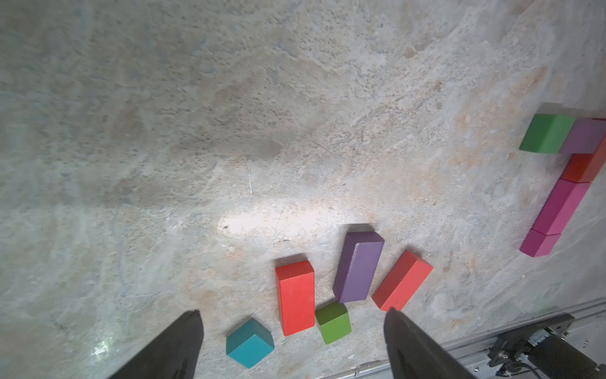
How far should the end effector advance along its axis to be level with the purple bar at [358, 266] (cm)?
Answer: 7.0 centimetres or so.
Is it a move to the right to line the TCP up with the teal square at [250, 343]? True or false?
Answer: false
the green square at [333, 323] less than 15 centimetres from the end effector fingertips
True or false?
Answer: true
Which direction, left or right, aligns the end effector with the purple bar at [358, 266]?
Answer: Right!
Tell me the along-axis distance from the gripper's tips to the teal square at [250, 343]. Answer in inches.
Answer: Roughly 1.6 inches ahead of the tips.
